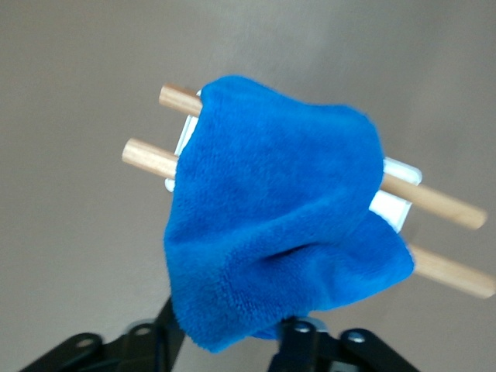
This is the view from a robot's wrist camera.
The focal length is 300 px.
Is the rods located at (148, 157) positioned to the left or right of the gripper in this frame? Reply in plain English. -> Relative to my fingers, the rods located at (148, 157) is on my left.
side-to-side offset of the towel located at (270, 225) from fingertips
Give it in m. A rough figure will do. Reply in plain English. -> To line the gripper up with the towel located at (270, 225), it needs to move 0.02 m right.
